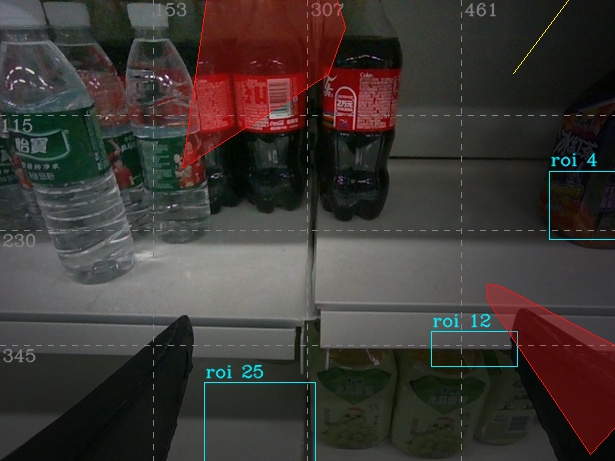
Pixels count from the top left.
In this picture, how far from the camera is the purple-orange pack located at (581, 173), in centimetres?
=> ~36.5 cm.
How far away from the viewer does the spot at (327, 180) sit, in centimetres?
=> ~43.4 cm.
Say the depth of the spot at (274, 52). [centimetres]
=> ~38.5 cm.
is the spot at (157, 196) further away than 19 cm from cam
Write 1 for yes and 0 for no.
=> 1
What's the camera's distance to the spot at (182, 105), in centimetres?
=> ~34.9 cm.
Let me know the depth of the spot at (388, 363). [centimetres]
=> ~40.6 cm.
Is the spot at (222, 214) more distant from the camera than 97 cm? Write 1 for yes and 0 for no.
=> 0
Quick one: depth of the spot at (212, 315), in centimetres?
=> ~31.6 cm.
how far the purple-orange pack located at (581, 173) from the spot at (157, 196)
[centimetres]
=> ~41.2 cm.
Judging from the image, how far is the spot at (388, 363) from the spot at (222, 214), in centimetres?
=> ~25.6 cm.
